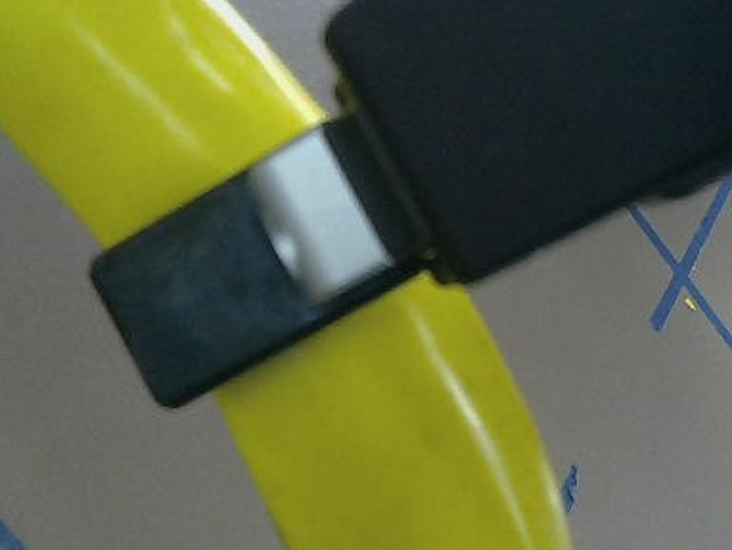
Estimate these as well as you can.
Operator: Of the spot at pixel (41, 512) and the spot at pixel (690, 206), which has the smaller depth?
Robot: The spot at pixel (41, 512).
Operator: Of the spot at pixel (345, 121) and the spot at pixel (68, 470), which has the smaller depth?
Robot: The spot at pixel (345, 121).
Operator: Of the spot at pixel (207, 255) and the spot at pixel (650, 303), which has the smaller depth?
Robot: The spot at pixel (207, 255).
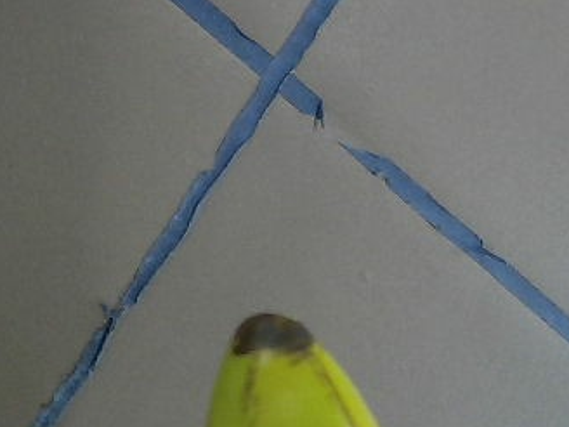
Operator: Of the spot at pixel (150, 184) and the spot at pixel (365, 160), which has the smaller depth?
Robot: The spot at pixel (150, 184).
Operator: Of the spot at pixel (363, 89) and the spot at pixel (63, 78), which has the smaller depth?
Robot: The spot at pixel (63, 78).
Operator: Of the spot at pixel (61, 103) and the spot at pixel (365, 233), which has the smaller depth?
Robot: The spot at pixel (61, 103).
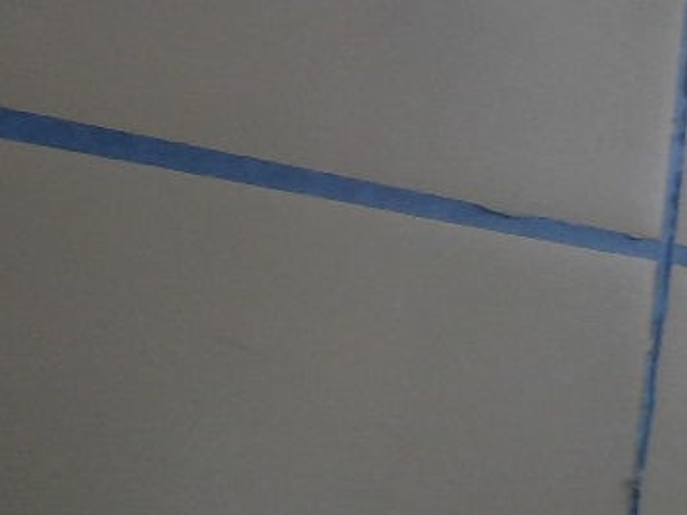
Operator: Of the spot at pixel (441, 177) and the spot at pixel (74, 56), which has the smaller depth?
Robot: The spot at pixel (74, 56).
